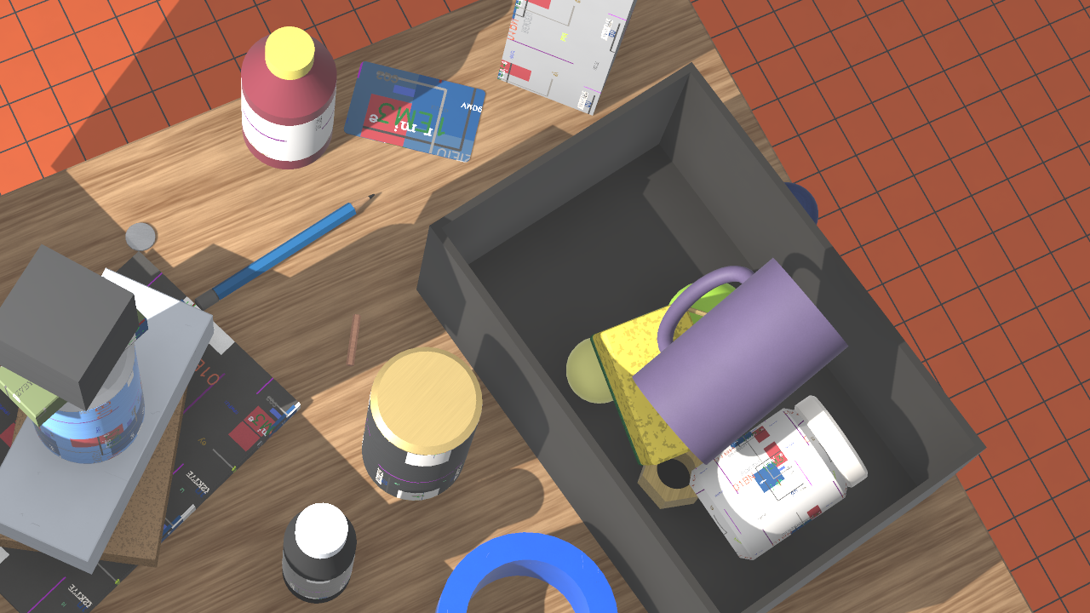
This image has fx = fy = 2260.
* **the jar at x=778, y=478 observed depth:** 137cm
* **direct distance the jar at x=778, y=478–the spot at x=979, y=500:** 106cm
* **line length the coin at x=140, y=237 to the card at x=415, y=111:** 20cm
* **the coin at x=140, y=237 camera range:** 146cm
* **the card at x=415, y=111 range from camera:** 151cm
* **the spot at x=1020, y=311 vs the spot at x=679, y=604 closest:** The spot at x=679, y=604
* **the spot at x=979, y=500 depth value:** 238cm
